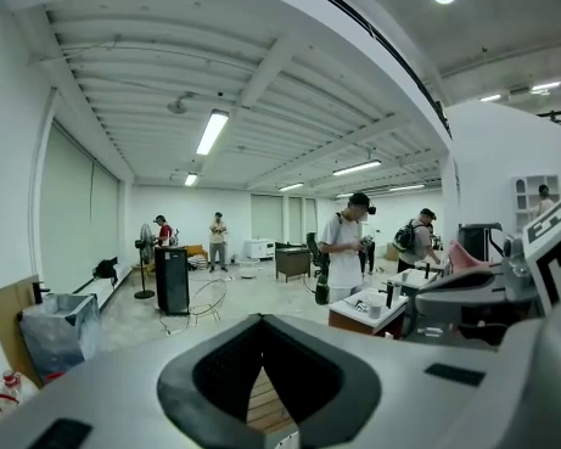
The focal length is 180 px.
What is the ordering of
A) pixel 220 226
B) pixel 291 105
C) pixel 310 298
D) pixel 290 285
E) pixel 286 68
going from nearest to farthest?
pixel 286 68, pixel 291 105, pixel 310 298, pixel 290 285, pixel 220 226

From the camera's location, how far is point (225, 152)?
3623 millimetres

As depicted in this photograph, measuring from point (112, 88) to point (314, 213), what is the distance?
5.43m

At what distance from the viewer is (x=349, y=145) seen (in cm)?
309.7

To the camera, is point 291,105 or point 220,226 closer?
point 291,105

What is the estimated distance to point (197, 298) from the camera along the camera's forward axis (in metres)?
3.22

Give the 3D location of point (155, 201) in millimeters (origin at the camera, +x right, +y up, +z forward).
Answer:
(-3834, 722, 4895)

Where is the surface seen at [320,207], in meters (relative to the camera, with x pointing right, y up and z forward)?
(1.219, 0.513, 5.572)

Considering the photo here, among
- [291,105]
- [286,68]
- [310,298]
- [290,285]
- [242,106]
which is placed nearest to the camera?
[286,68]

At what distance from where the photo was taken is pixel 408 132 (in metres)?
2.80

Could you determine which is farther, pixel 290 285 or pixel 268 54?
pixel 290 285

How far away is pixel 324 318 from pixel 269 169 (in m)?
3.95

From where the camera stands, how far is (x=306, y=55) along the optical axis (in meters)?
1.40

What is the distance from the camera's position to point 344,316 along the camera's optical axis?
1.29 meters

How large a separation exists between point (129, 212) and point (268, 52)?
5.45 meters

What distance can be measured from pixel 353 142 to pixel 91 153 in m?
4.54

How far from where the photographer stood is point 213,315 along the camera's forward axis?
8.623 feet

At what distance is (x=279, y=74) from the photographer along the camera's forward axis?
1.65 metres

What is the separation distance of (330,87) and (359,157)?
2.64m

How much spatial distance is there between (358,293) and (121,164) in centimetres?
515.5

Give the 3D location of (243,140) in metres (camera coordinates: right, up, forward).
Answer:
(-0.647, 1.550, 3.166)

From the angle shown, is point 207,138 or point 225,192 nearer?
point 207,138

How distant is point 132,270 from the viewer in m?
4.20
